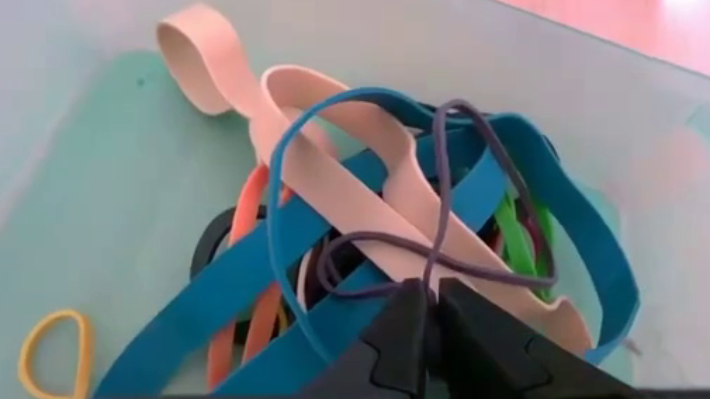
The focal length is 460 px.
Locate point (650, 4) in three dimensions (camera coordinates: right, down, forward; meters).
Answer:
(0.195, -0.129, 0.289)

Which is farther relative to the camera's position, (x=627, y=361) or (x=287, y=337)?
(x=627, y=361)

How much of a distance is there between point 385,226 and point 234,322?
0.168 feet

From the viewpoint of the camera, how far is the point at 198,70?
17.0 cm

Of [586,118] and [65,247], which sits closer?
[65,247]

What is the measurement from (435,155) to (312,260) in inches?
1.93

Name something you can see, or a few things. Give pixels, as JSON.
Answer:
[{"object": "rubber bands", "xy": [355, 236]}, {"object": "thin purple band", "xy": [446, 194]}, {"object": "small yellow band", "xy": [54, 353]}]

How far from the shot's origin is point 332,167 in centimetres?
12.7

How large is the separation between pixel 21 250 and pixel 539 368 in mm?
156

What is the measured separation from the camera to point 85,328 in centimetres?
13.9

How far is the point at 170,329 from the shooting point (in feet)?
0.42

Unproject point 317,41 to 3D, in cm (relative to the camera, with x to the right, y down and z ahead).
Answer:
(-1.7, -7.2, 21.2)

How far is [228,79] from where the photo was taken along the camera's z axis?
0.510 ft

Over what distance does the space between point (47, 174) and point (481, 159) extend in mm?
145

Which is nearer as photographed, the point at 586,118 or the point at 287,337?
the point at 287,337

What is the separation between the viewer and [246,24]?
0.21m

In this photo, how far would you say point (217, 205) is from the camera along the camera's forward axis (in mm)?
167

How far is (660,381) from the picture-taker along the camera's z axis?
169 millimetres
